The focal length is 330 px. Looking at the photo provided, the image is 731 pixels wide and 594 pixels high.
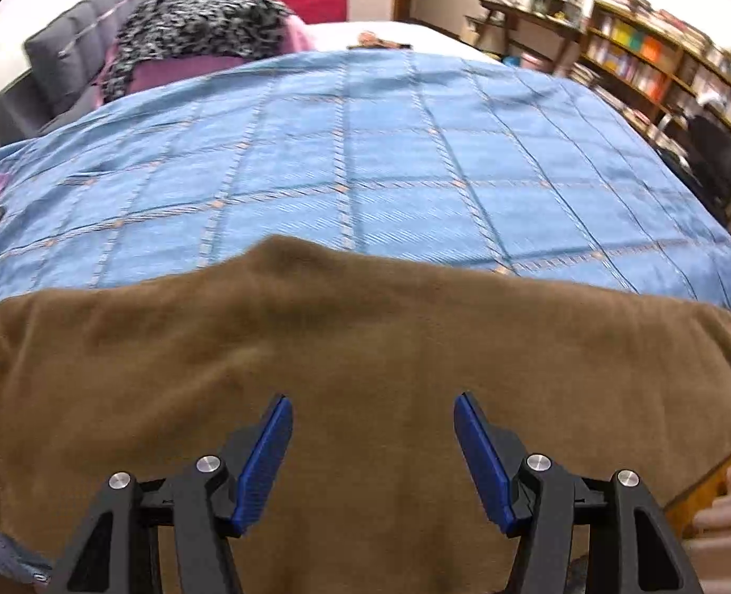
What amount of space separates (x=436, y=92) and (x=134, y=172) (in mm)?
504

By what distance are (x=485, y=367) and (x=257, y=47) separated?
3.400 ft

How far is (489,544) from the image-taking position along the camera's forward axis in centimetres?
12.2

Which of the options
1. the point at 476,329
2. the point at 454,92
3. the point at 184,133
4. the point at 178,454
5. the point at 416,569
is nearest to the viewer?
the point at 416,569

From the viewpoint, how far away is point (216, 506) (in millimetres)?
58

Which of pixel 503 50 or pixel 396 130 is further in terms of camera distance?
pixel 503 50

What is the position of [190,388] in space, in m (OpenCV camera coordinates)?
(-0.104, 0.053, 0.168)

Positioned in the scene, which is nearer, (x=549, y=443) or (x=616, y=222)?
(x=549, y=443)

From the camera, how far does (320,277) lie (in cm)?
20.5

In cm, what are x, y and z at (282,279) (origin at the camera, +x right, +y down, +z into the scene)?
(-5.3, -1.2, 20.5)

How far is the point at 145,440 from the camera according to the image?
0.476 feet

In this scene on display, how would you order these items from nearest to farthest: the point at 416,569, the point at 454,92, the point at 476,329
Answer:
the point at 416,569 < the point at 476,329 < the point at 454,92

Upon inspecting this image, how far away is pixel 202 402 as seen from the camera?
6.41 inches

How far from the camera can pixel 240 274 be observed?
0.690 feet

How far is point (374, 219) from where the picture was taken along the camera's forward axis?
0.967ft

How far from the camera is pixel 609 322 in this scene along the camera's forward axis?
194mm

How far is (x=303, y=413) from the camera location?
16.3cm

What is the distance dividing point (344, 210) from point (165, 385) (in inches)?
8.47

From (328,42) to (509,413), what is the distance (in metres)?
1.901

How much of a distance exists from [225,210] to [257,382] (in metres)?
0.200

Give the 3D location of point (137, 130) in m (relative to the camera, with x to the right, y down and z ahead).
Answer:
(-0.400, -0.300, 0.411)

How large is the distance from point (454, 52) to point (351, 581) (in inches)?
76.57

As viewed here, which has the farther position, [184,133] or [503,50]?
[503,50]
